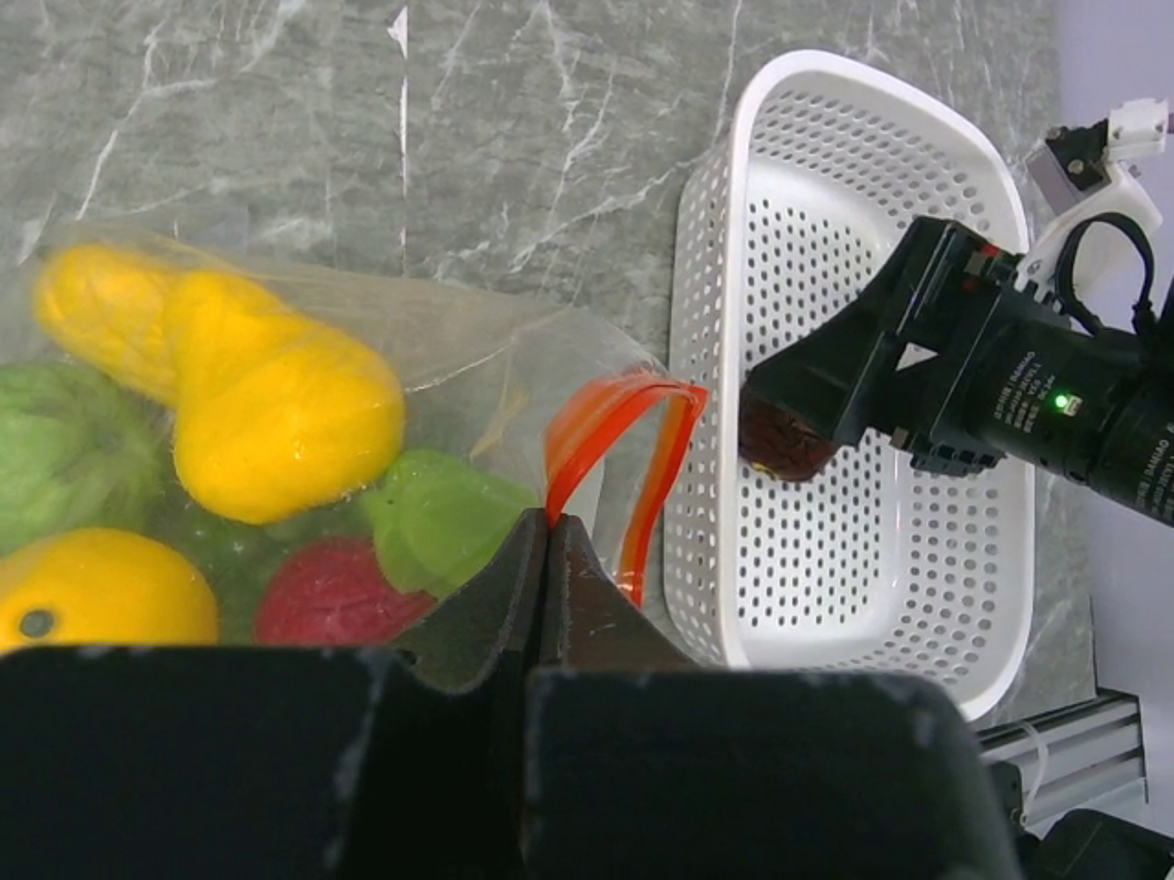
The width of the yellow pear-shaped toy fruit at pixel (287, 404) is 3.2 inches.
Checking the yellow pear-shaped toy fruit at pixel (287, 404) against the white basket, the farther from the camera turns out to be the white basket.
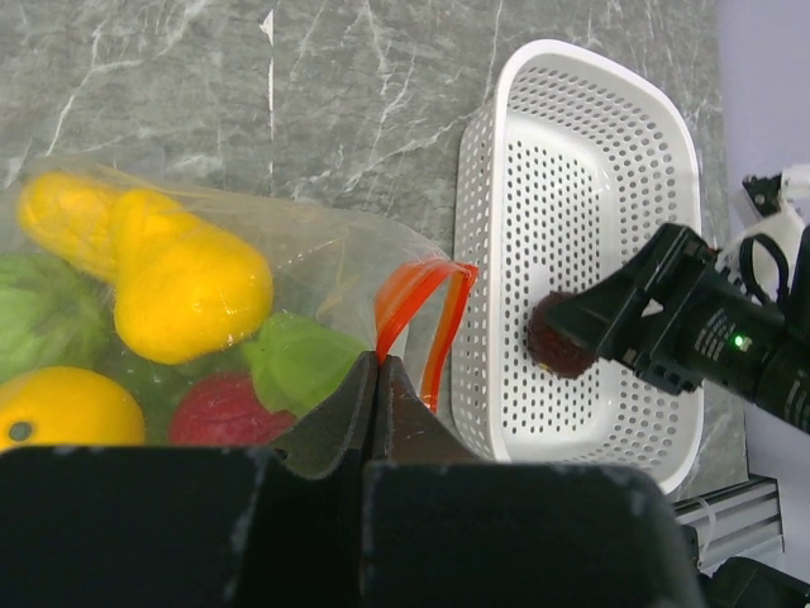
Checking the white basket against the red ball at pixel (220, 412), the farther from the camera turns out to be the white basket.
